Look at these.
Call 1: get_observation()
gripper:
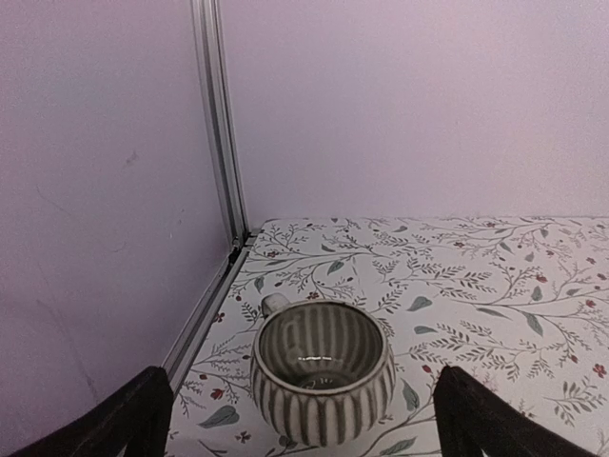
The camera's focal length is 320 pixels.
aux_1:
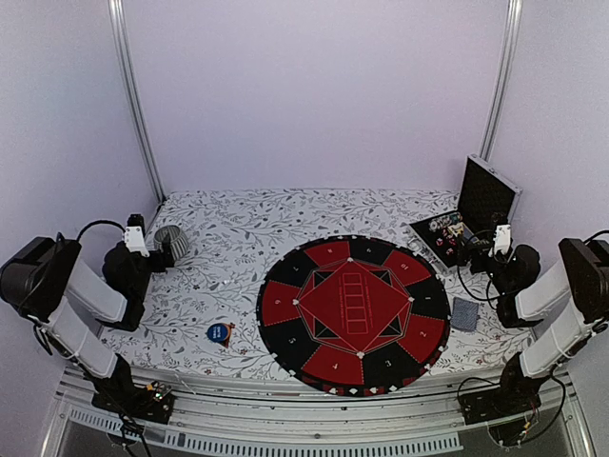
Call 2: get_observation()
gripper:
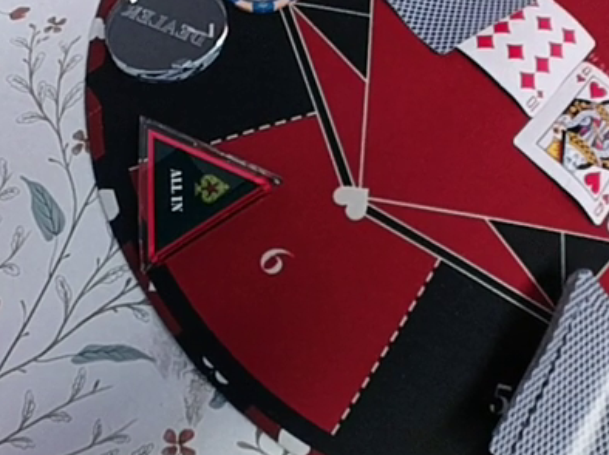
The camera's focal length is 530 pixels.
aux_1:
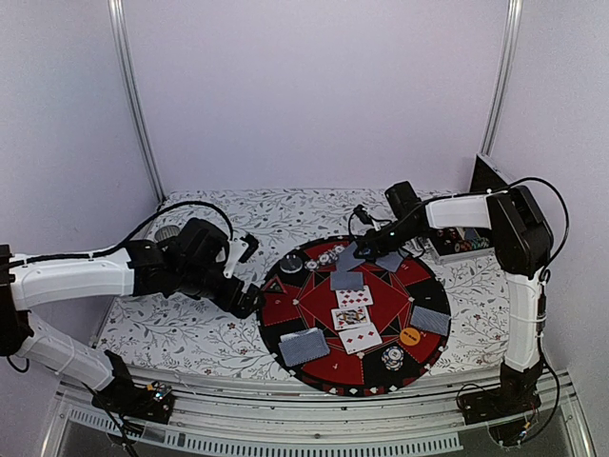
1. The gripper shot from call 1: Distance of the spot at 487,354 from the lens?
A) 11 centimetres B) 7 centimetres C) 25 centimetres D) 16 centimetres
C
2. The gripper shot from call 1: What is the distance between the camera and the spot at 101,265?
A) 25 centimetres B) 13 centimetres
A
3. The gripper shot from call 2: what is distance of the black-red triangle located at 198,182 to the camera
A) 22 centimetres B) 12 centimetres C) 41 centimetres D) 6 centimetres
A
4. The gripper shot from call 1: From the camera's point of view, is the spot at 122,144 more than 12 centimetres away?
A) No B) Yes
B
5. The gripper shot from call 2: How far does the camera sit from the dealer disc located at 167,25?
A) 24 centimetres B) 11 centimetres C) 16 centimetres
A
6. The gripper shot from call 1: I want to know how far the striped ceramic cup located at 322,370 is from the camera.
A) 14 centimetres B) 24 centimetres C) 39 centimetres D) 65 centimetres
B
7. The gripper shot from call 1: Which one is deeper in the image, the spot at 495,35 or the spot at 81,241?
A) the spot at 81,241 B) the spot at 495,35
B
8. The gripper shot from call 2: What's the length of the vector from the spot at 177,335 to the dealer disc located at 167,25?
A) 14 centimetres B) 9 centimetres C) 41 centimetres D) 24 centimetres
A
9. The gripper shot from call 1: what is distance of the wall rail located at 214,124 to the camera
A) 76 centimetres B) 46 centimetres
B
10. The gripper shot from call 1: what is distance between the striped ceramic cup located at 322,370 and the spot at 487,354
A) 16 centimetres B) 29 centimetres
A
